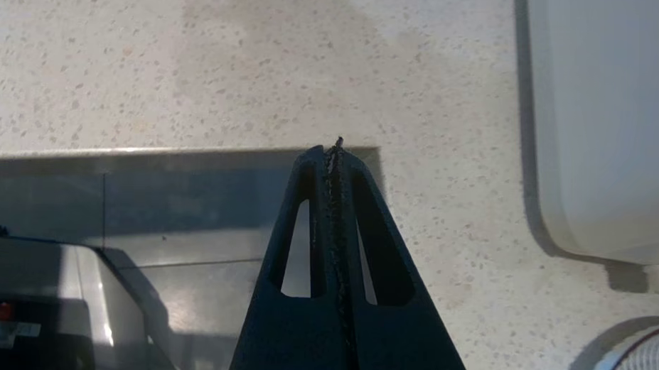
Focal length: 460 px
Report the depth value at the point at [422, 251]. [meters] 0.274 m
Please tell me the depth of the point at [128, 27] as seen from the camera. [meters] 0.257 m
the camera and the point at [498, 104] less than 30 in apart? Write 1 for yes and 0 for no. 1
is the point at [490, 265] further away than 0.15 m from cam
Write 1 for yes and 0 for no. 1
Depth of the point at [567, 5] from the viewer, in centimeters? 27.6 cm
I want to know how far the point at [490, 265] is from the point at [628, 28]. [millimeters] 142 mm
